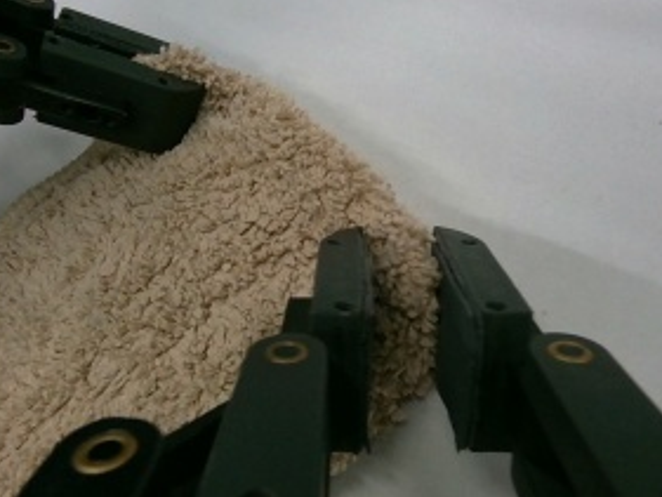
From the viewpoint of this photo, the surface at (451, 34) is 14.5 centimeters away.
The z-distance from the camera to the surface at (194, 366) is 10.1 centimeters.
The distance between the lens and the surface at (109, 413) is 10.1 centimeters.
